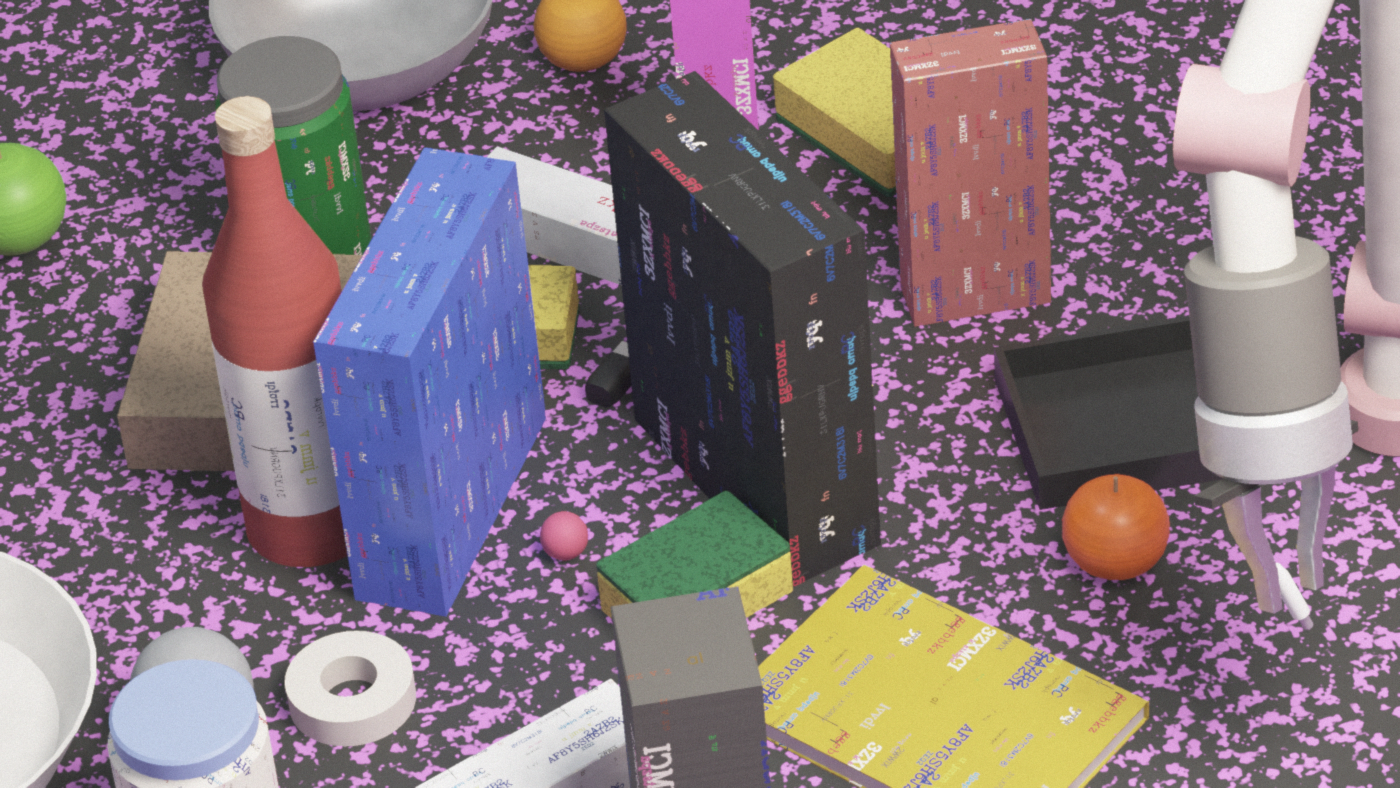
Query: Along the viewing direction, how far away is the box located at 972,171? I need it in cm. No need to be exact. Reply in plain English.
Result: About 264 cm from the camera.
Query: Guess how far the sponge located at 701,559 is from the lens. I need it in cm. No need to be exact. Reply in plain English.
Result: Looks like 251 cm.
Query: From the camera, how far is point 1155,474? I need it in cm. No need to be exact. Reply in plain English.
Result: Around 258 cm.
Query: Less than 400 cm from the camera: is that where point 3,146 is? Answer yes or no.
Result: yes
